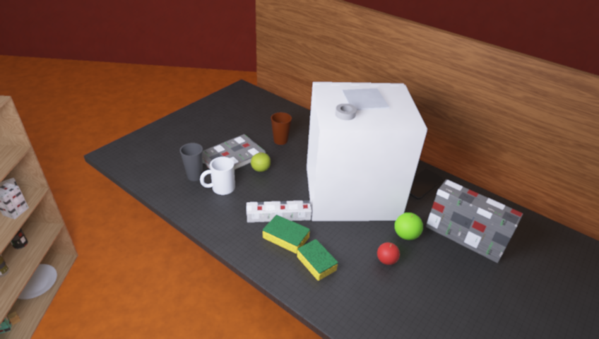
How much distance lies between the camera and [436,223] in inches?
50.16

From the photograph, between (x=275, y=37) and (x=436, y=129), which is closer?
(x=436, y=129)

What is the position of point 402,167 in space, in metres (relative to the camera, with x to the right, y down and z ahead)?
(0.284, -0.007, 1.189)

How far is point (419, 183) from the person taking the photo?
1451 mm

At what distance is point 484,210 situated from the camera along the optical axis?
3.787ft

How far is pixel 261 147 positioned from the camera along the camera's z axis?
1.545 m

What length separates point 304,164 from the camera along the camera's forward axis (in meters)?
1.515

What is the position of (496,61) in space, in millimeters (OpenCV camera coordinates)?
(614, -335, 1347)

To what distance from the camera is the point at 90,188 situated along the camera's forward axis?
8.678 feet

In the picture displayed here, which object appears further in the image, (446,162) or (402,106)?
(446,162)

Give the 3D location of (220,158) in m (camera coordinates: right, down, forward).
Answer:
(-0.251, -0.035, 1.369)

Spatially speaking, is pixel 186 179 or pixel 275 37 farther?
pixel 275 37

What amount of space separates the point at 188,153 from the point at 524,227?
1079 mm

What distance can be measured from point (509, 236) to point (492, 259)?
0.337ft

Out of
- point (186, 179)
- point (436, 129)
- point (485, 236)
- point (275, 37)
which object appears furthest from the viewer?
point (275, 37)

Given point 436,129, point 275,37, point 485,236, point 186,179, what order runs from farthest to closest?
point 275,37 > point 436,129 > point 186,179 > point 485,236

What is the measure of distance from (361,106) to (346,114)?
0.081m

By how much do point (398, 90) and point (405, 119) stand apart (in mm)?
159

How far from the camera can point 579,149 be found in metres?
1.317

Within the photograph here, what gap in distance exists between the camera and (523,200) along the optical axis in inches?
59.66

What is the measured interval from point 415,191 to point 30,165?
160.6cm

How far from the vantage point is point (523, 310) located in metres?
1.096

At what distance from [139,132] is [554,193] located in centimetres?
147.1
